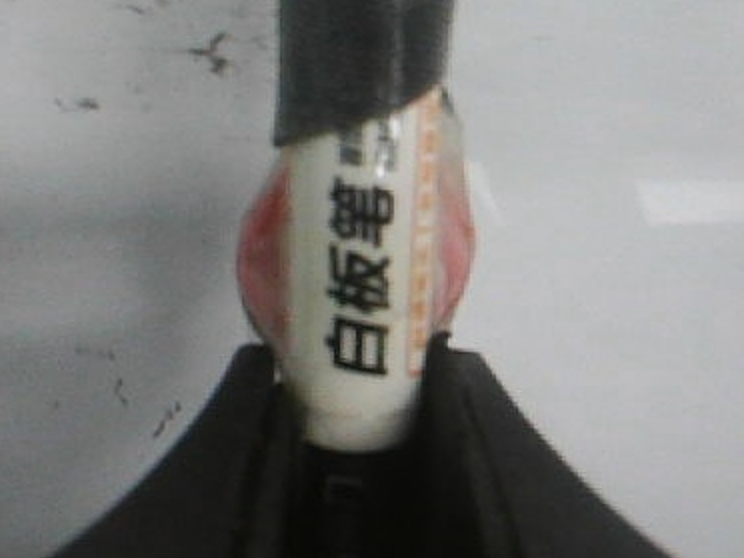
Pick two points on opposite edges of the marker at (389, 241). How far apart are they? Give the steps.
True span ≈ 2.8 cm
Edges: (243, 239), (471, 243)
Apparent span = √((471 − 243)² + (243 − 239)²) = 228 px
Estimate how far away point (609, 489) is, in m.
0.238
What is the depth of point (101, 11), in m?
0.154
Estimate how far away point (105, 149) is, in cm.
17.0
